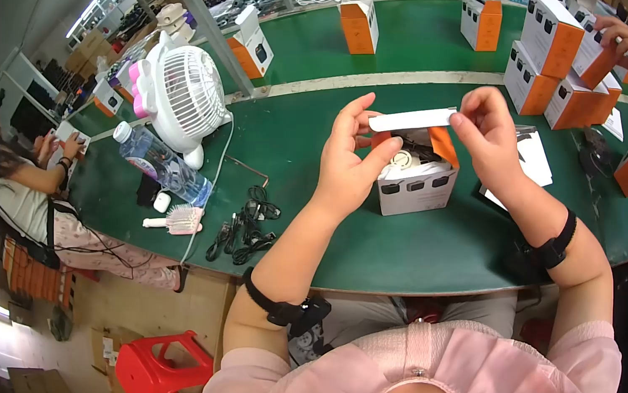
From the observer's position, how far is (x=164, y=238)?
0.476 m

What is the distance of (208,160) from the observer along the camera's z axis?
53.3 centimetres

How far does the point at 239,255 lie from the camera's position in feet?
1.353

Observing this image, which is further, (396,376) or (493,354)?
(396,376)

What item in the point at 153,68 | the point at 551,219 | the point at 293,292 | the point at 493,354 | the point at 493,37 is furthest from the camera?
the point at 493,37

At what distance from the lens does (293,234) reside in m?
0.287

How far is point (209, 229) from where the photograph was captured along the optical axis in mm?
454

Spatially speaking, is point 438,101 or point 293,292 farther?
point 438,101

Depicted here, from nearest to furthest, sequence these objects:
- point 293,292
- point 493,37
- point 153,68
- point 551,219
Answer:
point 551,219 → point 293,292 → point 153,68 → point 493,37

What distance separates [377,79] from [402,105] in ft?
0.248

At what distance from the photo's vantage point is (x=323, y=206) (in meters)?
0.264

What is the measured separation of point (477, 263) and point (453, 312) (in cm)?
25.2

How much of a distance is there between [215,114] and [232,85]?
0.647 feet

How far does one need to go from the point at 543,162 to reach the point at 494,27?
0.334 meters

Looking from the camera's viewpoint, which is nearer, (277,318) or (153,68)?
(277,318)

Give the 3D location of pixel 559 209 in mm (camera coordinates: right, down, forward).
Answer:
(275, 22, 190)

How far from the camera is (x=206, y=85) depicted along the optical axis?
419 millimetres

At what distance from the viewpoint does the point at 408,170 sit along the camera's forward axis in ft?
0.921

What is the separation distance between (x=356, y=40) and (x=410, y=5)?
396 millimetres

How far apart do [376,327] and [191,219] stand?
43.3 cm

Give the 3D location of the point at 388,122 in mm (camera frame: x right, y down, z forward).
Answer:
(75, -73, 244)

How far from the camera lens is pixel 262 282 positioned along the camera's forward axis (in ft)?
0.973

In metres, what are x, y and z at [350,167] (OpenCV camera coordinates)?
(0.036, -0.028, 0.250)
